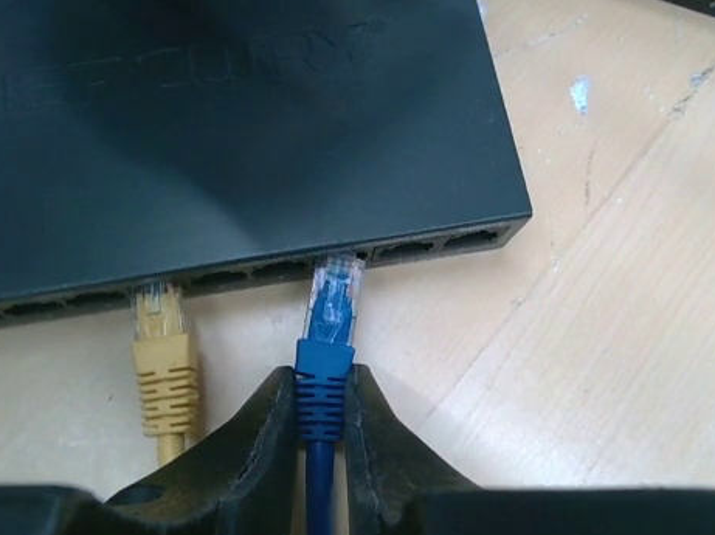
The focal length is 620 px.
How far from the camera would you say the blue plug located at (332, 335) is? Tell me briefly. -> Depth: 0.141 m.
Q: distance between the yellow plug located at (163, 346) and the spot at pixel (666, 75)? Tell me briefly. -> Somewhere around 0.156 m.
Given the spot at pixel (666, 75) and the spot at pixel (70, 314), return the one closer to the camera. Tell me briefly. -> The spot at pixel (70, 314) is closest.
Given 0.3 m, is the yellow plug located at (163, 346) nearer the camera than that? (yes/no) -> Yes.
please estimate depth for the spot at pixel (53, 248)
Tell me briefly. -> 0.136 m or so.
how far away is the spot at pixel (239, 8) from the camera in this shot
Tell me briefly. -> I'd estimate 0.153 m.
